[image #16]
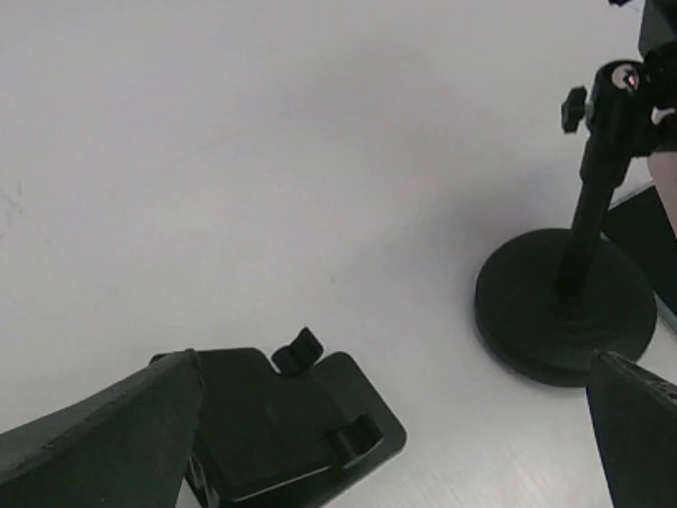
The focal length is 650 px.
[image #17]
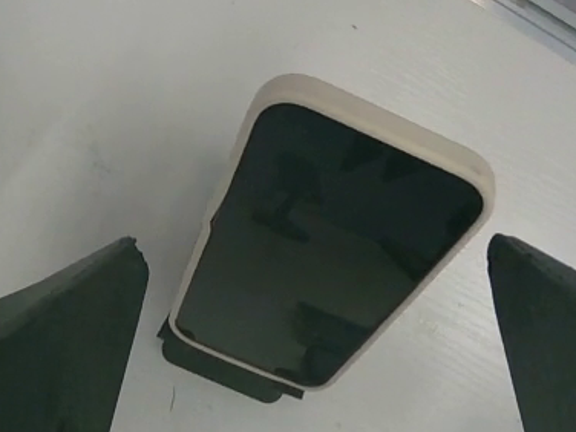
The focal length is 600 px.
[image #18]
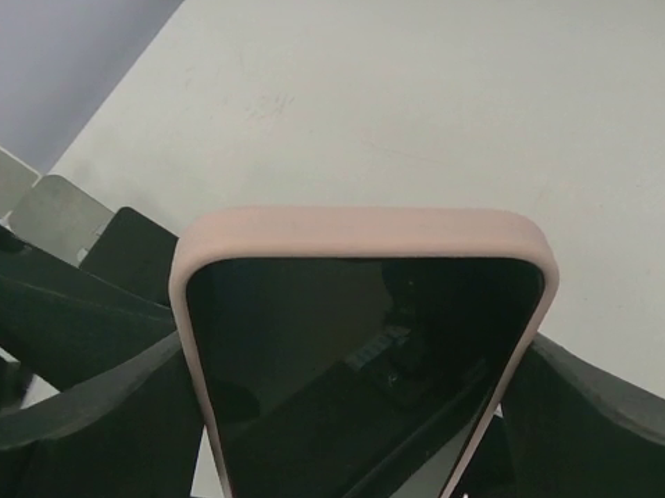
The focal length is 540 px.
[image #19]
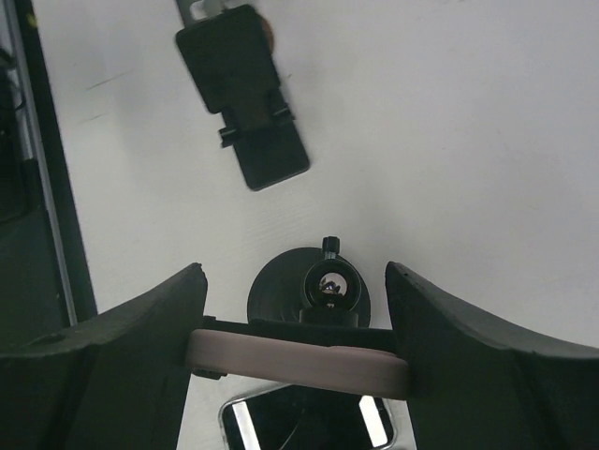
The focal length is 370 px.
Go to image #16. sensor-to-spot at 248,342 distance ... 399 mm
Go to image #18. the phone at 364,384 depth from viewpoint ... 122 mm
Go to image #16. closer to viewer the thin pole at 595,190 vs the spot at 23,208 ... the thin pole at 595,190
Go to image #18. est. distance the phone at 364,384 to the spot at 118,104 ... 717 mm
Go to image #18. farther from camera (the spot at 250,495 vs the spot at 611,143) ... the spot at 611,143
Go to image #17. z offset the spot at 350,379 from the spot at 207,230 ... 131 mm
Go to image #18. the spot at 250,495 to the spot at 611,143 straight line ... 454 mm
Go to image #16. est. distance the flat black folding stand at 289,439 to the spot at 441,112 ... 305 mm
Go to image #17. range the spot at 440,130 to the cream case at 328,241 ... 179 mm
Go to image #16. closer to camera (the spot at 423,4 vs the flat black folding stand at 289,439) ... the flat black folding stand at 289,439
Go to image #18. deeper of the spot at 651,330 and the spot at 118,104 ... the spot at 118,104
